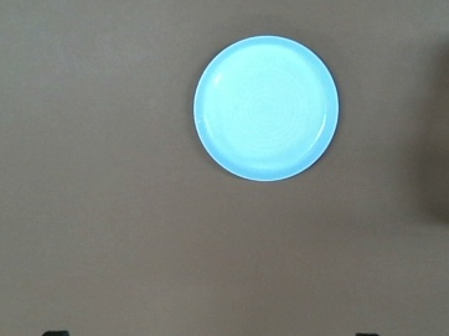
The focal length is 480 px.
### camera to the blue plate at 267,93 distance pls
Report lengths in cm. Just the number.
62.6

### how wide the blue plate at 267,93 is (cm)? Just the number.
18.6

